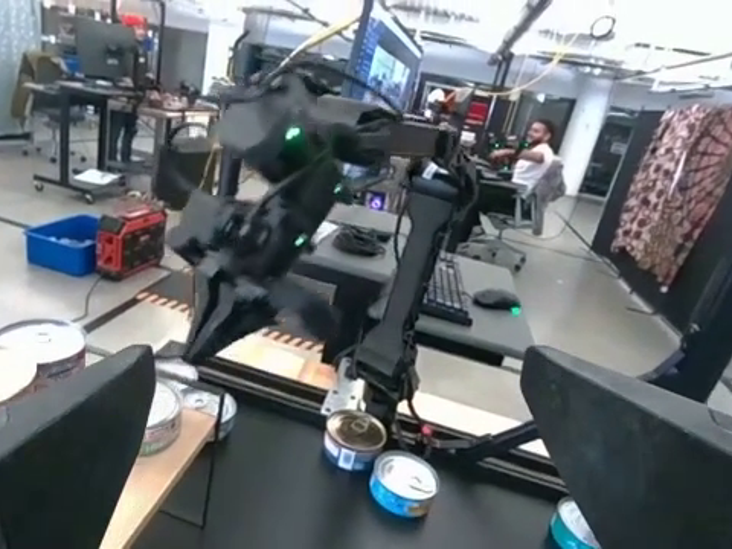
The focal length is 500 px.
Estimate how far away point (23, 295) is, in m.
2.658
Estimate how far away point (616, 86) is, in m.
4.258
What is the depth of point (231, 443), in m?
0.687
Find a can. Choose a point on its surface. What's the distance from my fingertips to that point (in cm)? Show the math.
Where the fingertips would meet: at (342, 365), depth ≈ 11.0 cm
Can: at (403, 478), depth ≈ 63.8 cm
Forward = object depth - fingertip depth = 63.8 - 11.0 = 52.8 cm
Right of the fingertips ≈ 12.8 cm
Down from the fingertips ≈ 23.9 cm
Total distance = √(forward² + right² + down²) = √(52.8² + 12.8² + 23.9²) = 59.4 cm
